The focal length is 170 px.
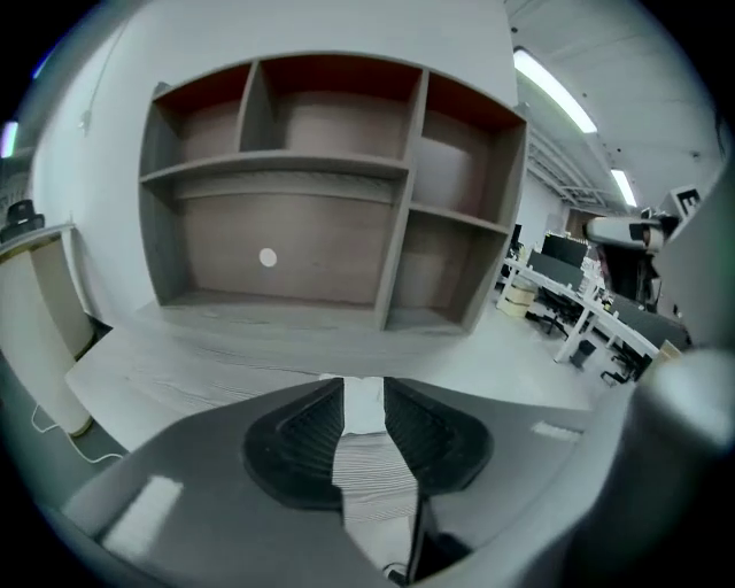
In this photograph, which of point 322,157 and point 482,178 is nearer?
point 322,157

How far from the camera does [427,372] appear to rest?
28.8cm

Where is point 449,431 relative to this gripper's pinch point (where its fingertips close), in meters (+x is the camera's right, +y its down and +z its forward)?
(0.021, -0.005, -0.063)

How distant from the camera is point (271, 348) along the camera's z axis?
28.9cm

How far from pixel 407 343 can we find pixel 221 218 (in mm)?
556

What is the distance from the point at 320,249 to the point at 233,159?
0.889 feet

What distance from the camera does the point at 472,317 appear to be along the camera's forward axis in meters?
0.422

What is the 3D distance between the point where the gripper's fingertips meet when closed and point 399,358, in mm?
222

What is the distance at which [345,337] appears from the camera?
1.159 ft

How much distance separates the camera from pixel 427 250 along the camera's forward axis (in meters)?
0.446

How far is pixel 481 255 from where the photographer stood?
0.401 metres

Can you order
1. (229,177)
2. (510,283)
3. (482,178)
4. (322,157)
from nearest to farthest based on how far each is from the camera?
(322,157), (229,177), (482,178), (510,283)

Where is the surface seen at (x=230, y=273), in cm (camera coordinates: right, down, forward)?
(-39.3, -5.5, 41.9)

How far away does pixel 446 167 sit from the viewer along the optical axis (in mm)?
348

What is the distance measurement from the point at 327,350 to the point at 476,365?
0.302 meters

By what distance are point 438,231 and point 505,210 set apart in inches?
6.88

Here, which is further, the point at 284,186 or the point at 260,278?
the point at 260,278

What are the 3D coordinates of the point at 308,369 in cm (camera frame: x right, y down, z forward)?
(-9.7, 12.7, 26.4)

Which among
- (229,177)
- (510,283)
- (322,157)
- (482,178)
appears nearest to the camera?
(322,157)

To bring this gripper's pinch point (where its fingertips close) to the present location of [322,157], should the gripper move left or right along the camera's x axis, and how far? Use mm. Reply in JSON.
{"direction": "left", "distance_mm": 80}

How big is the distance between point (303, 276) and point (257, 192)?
24.2 centimetres

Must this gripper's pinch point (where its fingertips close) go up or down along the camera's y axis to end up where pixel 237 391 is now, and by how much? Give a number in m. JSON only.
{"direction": "down", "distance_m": 0.091}

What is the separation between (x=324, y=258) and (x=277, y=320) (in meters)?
0.191

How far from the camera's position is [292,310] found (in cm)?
41.1

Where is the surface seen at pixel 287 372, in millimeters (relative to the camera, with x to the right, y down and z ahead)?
(-128, 129, 250)

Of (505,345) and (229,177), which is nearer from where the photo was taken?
(229,177)

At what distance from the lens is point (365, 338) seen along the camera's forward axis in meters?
0.357
